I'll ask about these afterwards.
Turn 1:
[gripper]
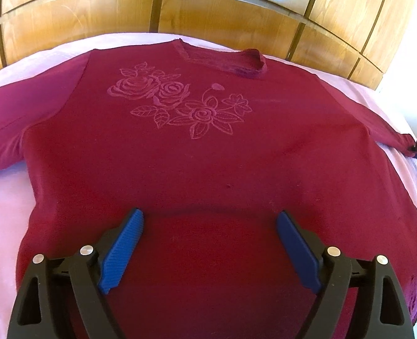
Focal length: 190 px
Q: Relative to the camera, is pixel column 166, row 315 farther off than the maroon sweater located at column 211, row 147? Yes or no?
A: No.
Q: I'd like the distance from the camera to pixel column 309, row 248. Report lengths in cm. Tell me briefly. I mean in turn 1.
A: About 7.0 cm.
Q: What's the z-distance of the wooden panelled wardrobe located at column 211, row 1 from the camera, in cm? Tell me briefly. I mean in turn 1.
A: About 29.7 cm.
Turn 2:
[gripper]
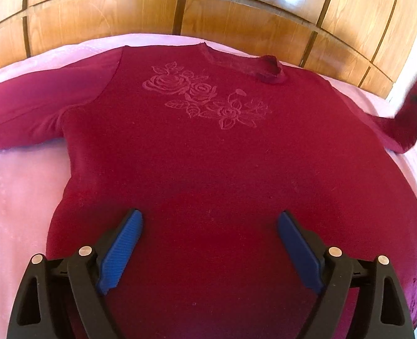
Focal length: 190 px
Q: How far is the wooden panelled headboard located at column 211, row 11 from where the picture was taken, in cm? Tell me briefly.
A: Roughly 31.9 cm from the viewpoint.
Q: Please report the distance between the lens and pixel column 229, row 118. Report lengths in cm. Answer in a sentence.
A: The depth is 17.2 cm.
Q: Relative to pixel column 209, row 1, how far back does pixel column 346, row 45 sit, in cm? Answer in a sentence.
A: Pixel column 346, row 45 is 12.2 cm farther back.
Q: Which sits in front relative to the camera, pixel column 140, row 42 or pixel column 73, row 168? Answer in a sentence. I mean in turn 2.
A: Pixel column 73, row 168 is closer.
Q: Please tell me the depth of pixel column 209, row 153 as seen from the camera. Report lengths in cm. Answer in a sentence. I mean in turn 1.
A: It's 13.9 cm away.
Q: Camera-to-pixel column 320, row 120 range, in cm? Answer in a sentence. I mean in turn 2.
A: I'd estimate 19.9 cm.
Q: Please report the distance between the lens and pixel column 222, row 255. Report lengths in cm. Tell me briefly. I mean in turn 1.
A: About 9.9 cm.
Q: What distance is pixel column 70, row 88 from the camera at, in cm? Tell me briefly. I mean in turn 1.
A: About 14.4 cm from the camera.
